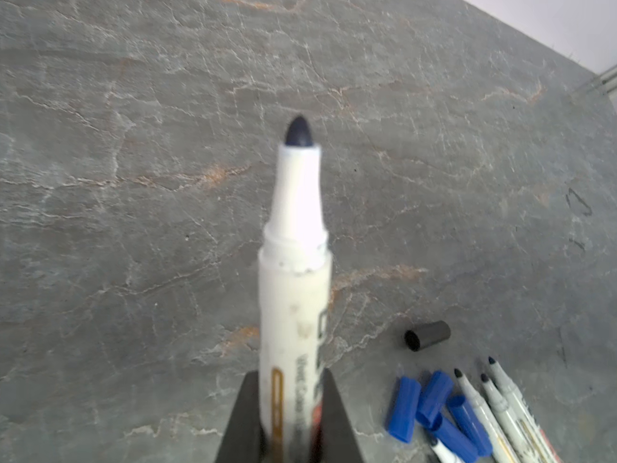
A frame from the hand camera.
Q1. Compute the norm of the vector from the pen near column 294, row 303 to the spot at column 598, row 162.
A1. 0.616 m.

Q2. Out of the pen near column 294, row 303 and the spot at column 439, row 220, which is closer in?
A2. The pen near column 294, row 303.

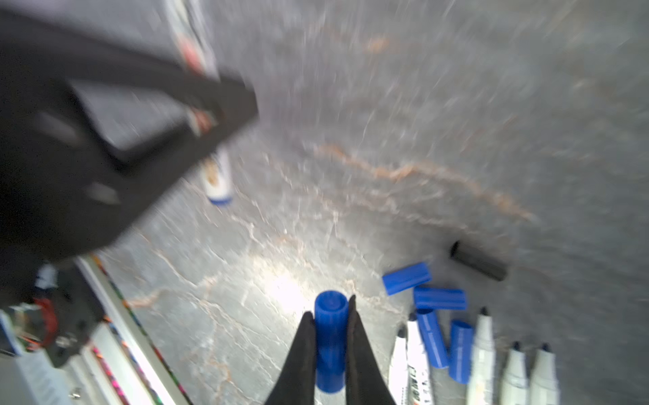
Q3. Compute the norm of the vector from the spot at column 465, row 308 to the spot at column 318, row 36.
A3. 0.250 m.

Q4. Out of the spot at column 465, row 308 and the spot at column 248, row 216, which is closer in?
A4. The spot at column 465, row 308.

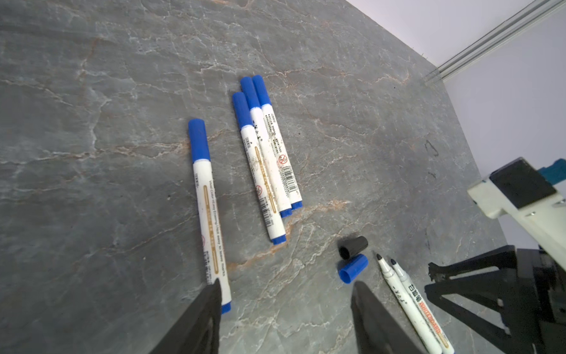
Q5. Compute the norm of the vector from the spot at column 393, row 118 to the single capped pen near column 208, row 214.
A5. 0.364 m.

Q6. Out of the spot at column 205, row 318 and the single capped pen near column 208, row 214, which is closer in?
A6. The spot at column 205, row 318.

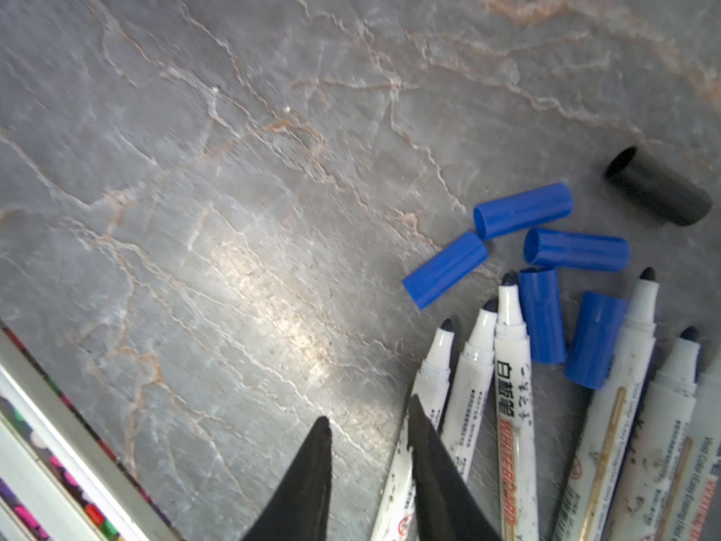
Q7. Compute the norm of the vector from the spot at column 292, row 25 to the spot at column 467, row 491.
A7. 0.164 m.

